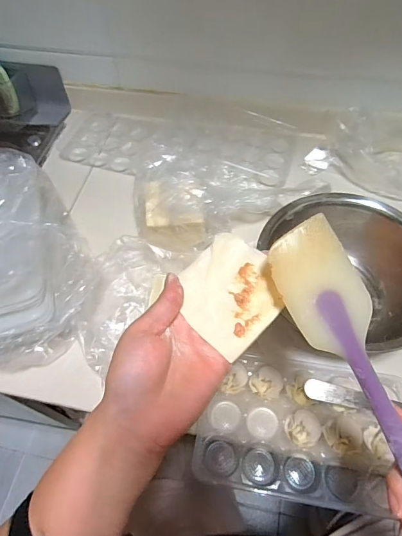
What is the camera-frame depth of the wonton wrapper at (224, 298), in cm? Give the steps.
Edges: (265, 254), (192, 329)
Real size parallel to the image plane ≈ 7.9 cm
Apparent size = √((265 - 192)² + (329 - 254)²) = 105 px
Focal length ≈ 370 px
Depth = focal length · real size / apparent size = 370 · 7.9 / 105 = 27.8 cm
